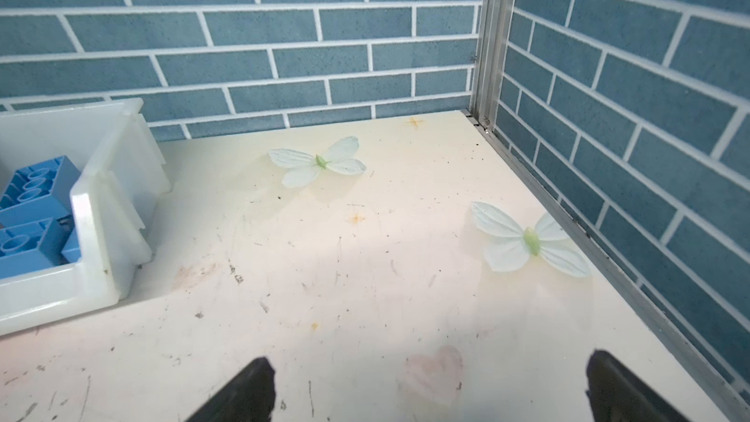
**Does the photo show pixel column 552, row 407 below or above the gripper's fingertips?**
Pixel column 552, row 407 appears below the gripper's fingertips in the photo.

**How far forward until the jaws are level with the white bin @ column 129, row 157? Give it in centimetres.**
17.7 centimetres in the pointing direction.

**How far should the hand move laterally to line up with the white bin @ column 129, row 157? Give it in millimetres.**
240 millimetres left or so.

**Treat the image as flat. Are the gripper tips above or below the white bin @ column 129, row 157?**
In the image, the gripper tips are below the white bin @ column 129, row 157.

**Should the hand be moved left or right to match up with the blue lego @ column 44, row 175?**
Going by the photo, left.

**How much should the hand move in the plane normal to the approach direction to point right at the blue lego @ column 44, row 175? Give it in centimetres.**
The gripper should go 31.0 centimetres left and 2.1 centimetres down.

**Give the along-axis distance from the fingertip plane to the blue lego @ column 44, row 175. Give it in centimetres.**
17.0 centimetres more.

